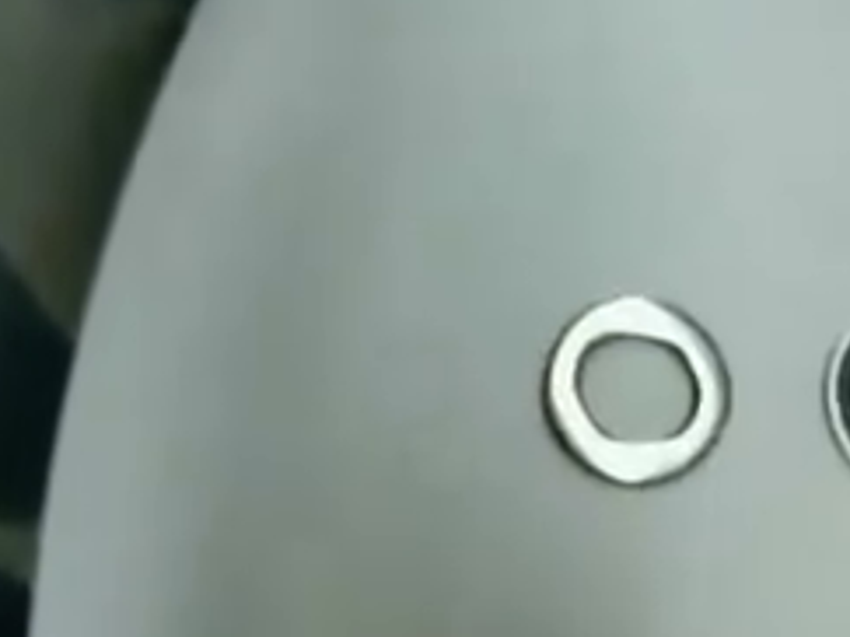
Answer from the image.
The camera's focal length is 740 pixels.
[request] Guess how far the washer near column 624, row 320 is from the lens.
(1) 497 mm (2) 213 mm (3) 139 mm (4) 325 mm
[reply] 3
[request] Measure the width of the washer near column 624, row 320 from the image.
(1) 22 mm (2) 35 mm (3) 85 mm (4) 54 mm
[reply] 2
